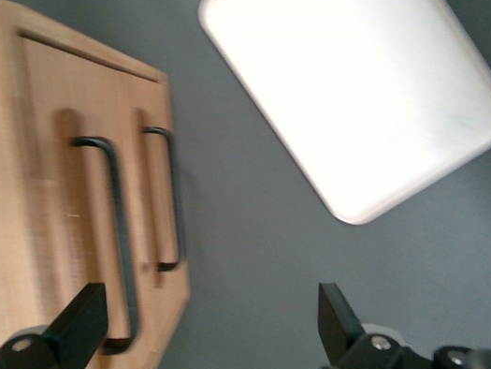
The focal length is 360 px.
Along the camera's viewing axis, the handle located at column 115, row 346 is 29.0 cm out.
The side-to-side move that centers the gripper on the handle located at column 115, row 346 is 8.4 cm to the left.
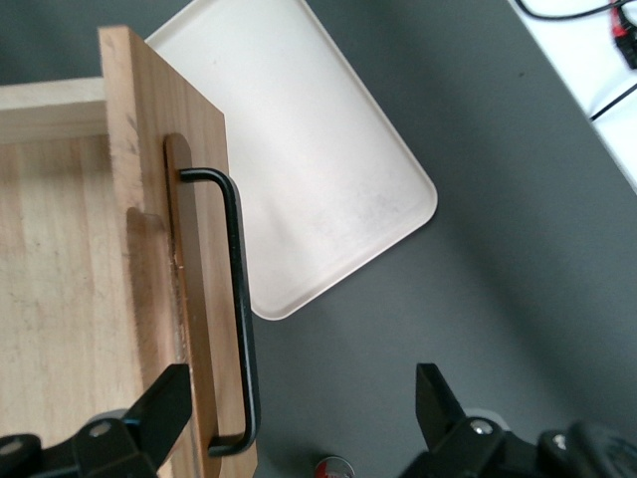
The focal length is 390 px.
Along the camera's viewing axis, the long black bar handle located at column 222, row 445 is 19.3 cm out.
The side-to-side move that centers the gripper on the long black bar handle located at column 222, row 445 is 4.1 cm to the left.
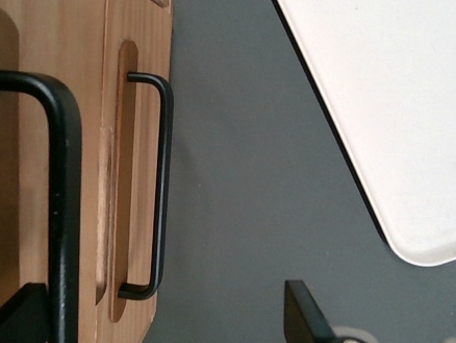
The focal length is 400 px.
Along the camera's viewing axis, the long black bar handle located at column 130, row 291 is 30.8 cm out.
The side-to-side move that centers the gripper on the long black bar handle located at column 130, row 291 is 3.4 cm to the left.
